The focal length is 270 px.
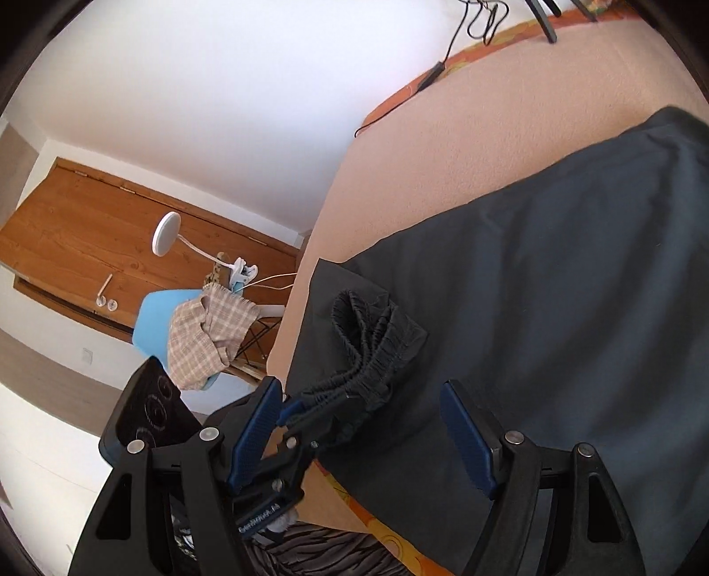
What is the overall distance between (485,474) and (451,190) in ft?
0.746

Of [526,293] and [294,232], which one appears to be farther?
[294,232]

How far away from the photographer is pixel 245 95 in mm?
525

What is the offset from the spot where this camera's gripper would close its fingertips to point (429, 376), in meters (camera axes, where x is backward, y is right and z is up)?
(-0.046, 0.048, -0.011)

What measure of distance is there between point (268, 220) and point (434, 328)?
63.63 inches

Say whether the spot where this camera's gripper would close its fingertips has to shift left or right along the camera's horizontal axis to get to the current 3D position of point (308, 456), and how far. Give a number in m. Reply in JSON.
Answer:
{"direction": "left", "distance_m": 0.028}

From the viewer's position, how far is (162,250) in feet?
1.490

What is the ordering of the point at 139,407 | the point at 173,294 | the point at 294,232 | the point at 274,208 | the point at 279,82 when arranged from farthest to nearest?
1. the point at 294,232
2. the point at 274,208
3. the point at 173,294
4. the point at 279,82
5. the point at 139,407

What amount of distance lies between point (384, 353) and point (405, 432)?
6.1 centimetres

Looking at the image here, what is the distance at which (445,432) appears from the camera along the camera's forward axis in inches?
5.96

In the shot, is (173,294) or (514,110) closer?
(514,110)

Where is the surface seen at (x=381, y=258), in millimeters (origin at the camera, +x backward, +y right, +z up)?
(-263, 24, 47)

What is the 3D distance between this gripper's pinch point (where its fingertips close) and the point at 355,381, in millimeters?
34

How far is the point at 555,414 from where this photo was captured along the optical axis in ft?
0.327

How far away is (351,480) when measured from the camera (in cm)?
19.6

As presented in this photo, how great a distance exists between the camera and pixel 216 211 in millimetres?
1401

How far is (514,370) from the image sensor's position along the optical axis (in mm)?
127

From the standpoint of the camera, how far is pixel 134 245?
993 millimetres

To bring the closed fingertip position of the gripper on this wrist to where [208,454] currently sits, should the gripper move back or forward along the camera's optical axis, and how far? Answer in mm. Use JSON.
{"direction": "back", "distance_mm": 67}

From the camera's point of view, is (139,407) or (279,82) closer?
(139,407)

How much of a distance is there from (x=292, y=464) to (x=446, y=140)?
12.64 inches

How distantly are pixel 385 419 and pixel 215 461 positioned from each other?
5.82 inches

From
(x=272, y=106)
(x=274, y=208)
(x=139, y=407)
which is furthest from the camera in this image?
(x=274, y=208)

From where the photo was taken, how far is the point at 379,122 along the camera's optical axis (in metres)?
0.433

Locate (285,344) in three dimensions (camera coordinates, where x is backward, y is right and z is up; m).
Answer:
(-0.445, -0.119, -0.064)

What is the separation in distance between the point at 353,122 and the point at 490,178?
1.810 ft

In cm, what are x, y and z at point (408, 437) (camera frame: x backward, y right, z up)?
(-17.0, 3.6, -9.0)
